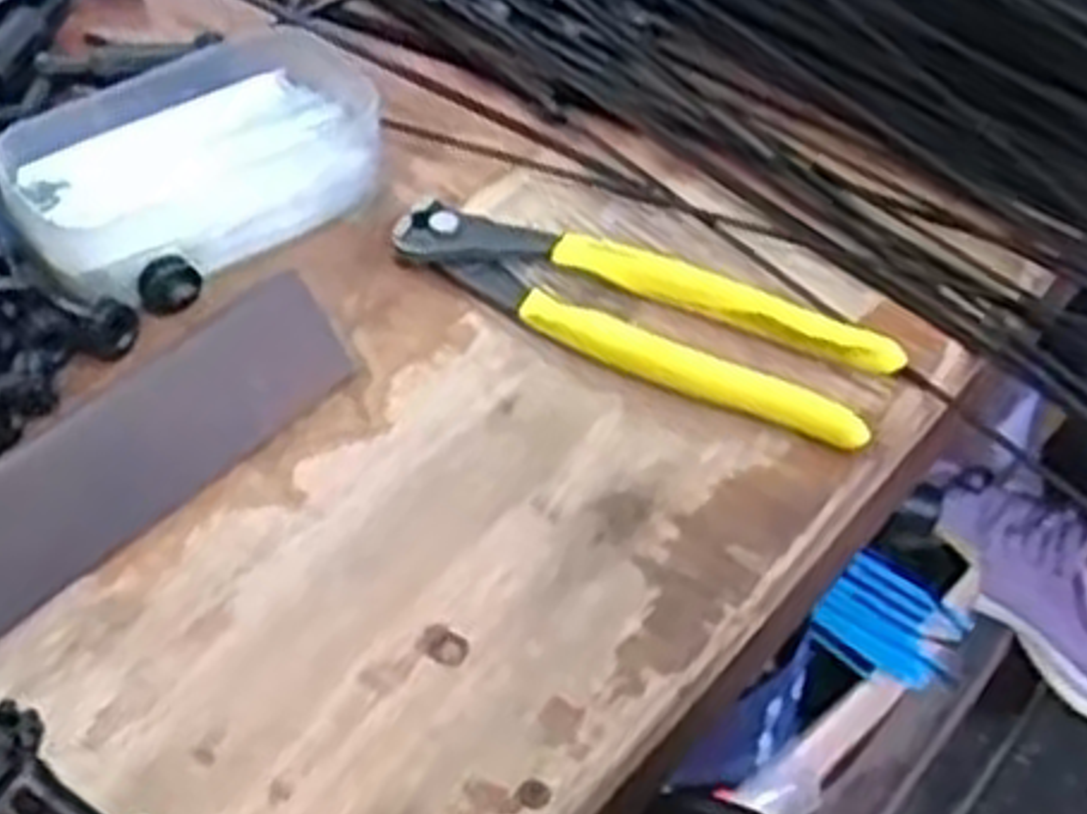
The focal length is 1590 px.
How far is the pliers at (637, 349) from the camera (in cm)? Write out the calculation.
Edges: (391, 244), (866, 423)
Actual span parallel to the image plane: about 16.4 cm
Span in pixels = sqrt((866 - 391)^2 + (423 - 244)^2) = 508 px
Distance from the camera = focal length * actual span / span in pixels = 1590 * 16.4 / 508 = 51.3 cm
